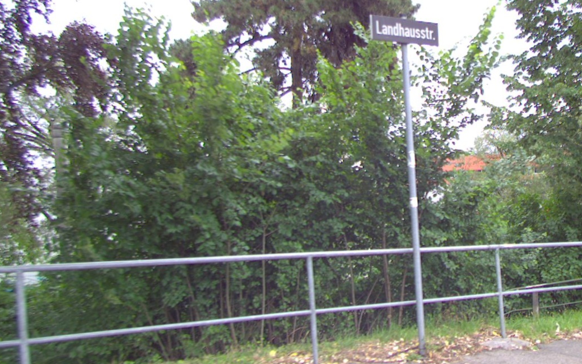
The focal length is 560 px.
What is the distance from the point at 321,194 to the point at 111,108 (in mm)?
2656

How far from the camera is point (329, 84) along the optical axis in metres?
6.48

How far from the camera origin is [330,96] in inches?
259

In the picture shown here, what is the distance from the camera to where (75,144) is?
248 inches

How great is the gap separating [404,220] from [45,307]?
4.97m

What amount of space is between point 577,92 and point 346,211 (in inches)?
233

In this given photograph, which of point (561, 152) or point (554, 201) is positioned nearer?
point (561, 152)

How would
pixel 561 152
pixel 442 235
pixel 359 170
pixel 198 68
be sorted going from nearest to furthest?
pixel 198 68, pixel 442 235, pixel 359 170, pixel 561 152

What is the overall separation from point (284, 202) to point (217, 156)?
942 millimetres

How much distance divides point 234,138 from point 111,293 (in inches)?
87.7

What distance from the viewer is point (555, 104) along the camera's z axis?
10.8 metres

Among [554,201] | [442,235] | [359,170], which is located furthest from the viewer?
[554,201]

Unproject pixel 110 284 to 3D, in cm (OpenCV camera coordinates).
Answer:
(-171, 95, 554)

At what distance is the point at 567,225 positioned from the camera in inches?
435

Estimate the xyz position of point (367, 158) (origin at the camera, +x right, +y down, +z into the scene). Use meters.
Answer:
(0.89, -0.26, 6.40)

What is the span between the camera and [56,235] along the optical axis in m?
5.35

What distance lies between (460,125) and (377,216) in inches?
56.3

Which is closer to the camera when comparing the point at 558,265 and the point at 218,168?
the point at 218,168

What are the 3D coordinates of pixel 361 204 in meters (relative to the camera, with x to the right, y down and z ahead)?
(1.01, 0.31, 7.86)

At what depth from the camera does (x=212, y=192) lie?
18.4ft

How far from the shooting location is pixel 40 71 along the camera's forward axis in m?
9.87

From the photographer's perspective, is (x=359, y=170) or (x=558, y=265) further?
(x=558, y=265)

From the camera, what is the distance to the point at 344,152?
7325 mm
